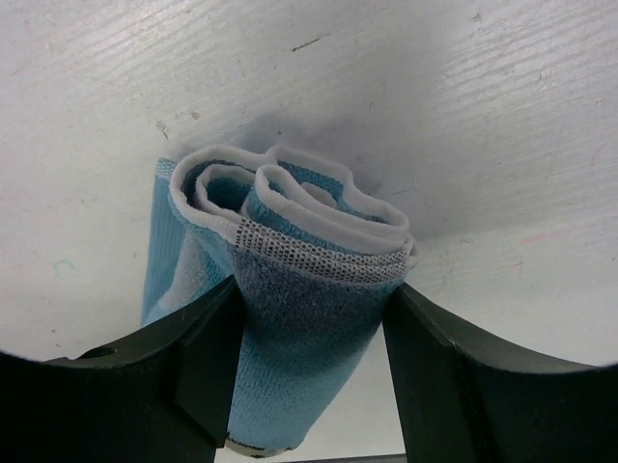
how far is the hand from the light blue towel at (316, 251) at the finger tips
41 millimetres

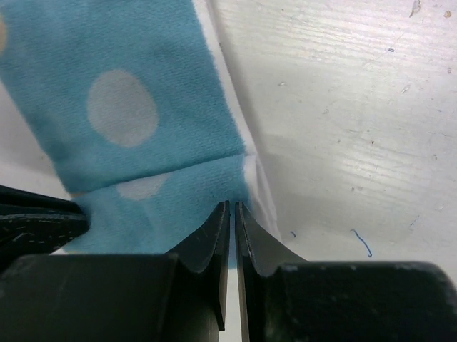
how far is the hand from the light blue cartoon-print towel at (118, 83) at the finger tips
98 millimetres

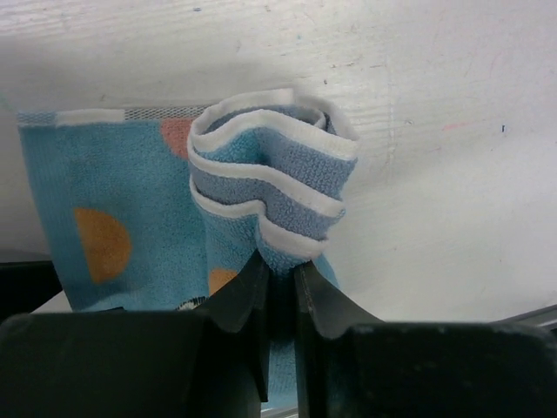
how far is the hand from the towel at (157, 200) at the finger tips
70 millimetres

